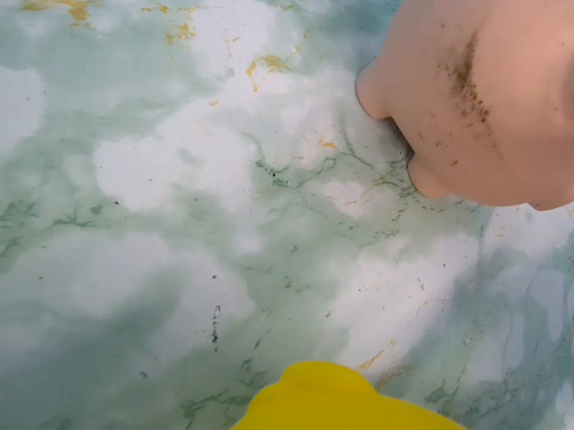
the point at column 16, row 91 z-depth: 141 mm
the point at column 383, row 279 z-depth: 180 mm
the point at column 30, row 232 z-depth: 132 mm
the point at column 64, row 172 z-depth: 140 mm
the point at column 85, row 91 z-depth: 150 mm
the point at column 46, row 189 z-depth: 137 mm
